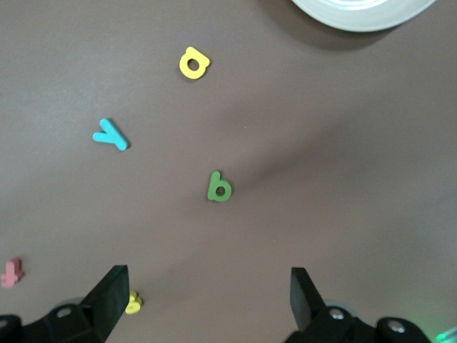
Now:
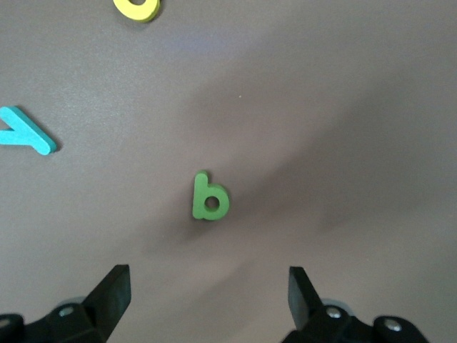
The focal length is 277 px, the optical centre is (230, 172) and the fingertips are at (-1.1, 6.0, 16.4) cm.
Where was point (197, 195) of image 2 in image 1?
[211, 185]
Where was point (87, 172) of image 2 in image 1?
[144, 163]
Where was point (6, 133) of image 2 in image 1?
[101, 135]
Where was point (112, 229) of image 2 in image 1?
[153, 201]
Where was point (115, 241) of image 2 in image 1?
[154, 210]
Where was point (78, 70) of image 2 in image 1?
[150, 102]
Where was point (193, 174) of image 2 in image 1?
[211, 171]
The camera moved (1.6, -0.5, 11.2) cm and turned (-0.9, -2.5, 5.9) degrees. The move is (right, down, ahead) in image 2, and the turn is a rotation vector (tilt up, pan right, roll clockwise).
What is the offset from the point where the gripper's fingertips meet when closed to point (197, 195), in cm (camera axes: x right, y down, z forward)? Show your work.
Match in image 1: (211, 185)
Lens distortion: small
With the camera's turn undone = (211, 185) rotated by (0.9, 2.5, -5.9) degrees = (224, 182)
Shift in x = 224 - 197 = 27 px
Pixels from centre = 224 - 230 = -6 px
Depth = (focal length * move right - pixels from centre * move ahead) / shift = (277 * 1.6 - (-6) * 11.2) / 27 = (443.2 - (-67.2)) / 27 = 510.4 / 27 = 18.9 cm
Right of the camera = (x - centre x) * depth / focal length = (197 - 230) * 18.9 / 277 = -2.3 cm
Down from the camera = (y - centre y) * depth / focal length = (195 - 172) * 18.9 / 277 = 1.6 cm
Offset = (right, down, depth) - fingertips = (-2.3, 1.6, 18.9) - (-1.1, 6.0, 16.4) = (-1.2, -4.4, 2.5) cm
Between the fingers? no
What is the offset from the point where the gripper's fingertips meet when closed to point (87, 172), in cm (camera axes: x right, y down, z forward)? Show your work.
Match in image 1: (144, 163)
Lens distortion: small
With the camera's turn undone = (144, 163) rotated by (0.9, 2.5, -5.9) degrees = (156, 167)
Shift in x = 156 - 87 = 69 px
Pixels from centre = 156 - 230 = -74 px
Depth = (focal length * move right - pixels from centre * move ahead) / shift = (277 * 1.6 - (-74) * 11.2) / 69 = (443.2 - (-828.8)) / 69 = 1272 / 69 = 18.4 cm
Right of the camera = (x - centre x) * depth / focal length = (87 - 230) * 18.4 / 277 = -9.5 cm
Down from the camera = (y - centre y) * depth / focal length = (172 - 172) * 18.4 / 277 = 0.0 cm
Offset = (right, down, depth) - fingertips = (-9.5, 0.0, 18.4) - (-1.1, 6.0, 16.4) = (-8.4, -6.0, 2.0) cm
Between the fingers? no
